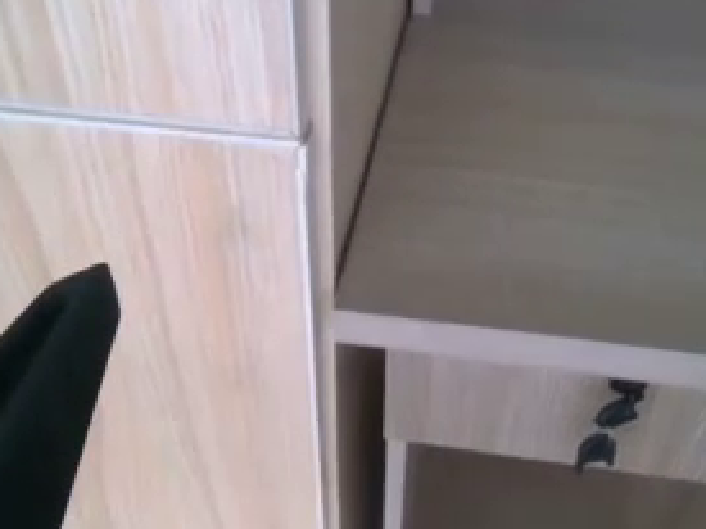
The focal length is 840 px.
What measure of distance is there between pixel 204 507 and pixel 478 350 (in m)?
0.340

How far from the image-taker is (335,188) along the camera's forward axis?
1.541 feet

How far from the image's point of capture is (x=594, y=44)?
0.672 m

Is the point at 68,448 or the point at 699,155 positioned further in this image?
the point at 699,155

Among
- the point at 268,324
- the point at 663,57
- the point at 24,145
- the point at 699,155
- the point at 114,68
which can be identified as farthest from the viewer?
the point at 663,57

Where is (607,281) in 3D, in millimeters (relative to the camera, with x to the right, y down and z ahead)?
(150, 11, 502)

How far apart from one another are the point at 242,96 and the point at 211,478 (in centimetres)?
37.3

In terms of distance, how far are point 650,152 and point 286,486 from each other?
14.36 inches

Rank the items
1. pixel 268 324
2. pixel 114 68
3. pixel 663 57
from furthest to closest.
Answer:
pixel 663 57 → pixel 268 324 → pixel 114 68

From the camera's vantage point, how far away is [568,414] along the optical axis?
52.9cm

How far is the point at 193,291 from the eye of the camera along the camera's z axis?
51.6 centimetres

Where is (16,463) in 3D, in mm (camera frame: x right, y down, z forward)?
(-38, 23, 95)

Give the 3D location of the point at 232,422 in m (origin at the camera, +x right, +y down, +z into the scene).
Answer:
(-0.088, 0.116, 0.611)

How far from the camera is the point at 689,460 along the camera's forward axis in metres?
0.549

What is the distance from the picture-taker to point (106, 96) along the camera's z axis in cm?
42.7

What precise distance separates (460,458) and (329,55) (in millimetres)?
722

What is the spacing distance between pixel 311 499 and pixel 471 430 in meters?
0.164

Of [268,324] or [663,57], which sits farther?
[663,57]

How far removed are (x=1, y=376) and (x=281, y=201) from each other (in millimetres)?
348

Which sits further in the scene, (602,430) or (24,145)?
(602,430)

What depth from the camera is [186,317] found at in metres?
0.537

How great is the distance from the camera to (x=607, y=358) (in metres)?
0.477

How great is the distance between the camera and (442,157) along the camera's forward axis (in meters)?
0.580
